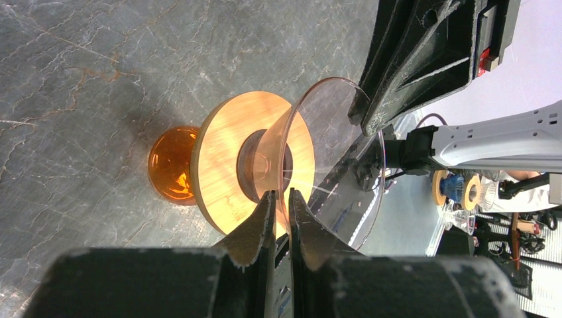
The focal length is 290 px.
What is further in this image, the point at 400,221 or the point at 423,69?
the point at 400,221

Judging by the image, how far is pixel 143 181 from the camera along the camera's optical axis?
0.967 feet

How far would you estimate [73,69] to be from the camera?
250 millimetres

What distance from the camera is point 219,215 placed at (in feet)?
0.646

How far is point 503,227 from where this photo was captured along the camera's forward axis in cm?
338.1

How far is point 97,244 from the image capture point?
0.872 ft

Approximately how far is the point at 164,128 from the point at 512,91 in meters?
0.787

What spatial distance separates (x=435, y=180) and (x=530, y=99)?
1.047 ft

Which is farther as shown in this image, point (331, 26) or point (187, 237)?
point (331, 26)

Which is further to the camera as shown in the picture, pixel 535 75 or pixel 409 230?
pixel 409 230

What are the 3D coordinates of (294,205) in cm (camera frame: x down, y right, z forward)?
(1.9, 0.4, 11.7)

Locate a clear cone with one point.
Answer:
(338, 132)

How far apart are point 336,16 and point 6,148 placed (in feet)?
1.684

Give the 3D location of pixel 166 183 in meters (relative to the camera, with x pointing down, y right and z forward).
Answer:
(0.025, -0.127, 0.305)

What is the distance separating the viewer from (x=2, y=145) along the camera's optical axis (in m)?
0.220

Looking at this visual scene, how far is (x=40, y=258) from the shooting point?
0.237m

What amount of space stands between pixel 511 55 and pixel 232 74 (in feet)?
2.153

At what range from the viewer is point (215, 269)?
0.106 ft
